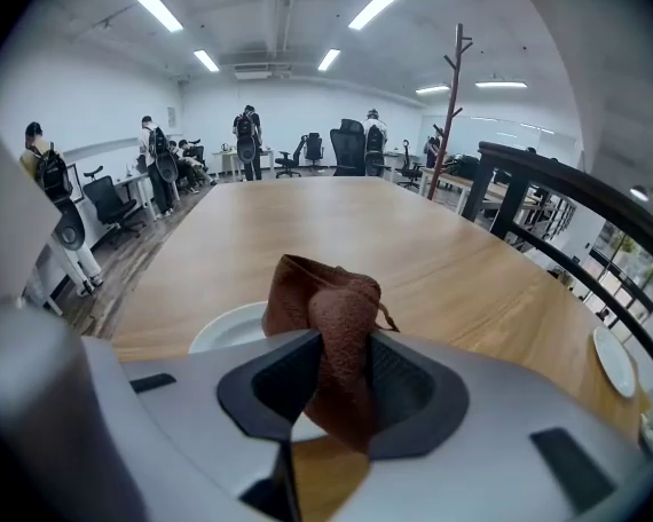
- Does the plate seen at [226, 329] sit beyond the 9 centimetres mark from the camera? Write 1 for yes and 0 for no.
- 1
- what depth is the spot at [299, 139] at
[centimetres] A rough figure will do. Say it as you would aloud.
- four hundred seventeen centimetres
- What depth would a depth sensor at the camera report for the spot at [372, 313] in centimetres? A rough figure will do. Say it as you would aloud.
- eleven centimetres
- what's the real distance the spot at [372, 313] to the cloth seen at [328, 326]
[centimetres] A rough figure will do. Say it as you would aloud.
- three centimetres
